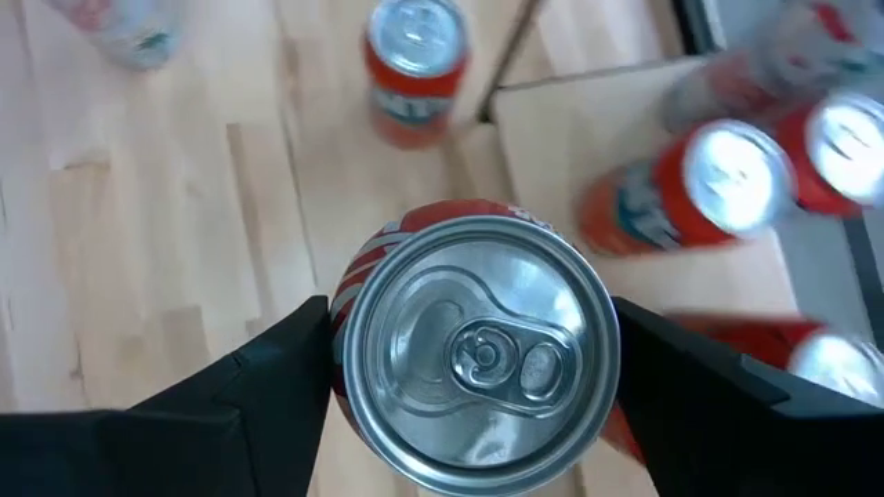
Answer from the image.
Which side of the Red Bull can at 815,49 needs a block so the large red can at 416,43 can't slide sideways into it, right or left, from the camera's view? left
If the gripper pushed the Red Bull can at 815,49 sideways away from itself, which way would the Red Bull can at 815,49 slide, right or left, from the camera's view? right
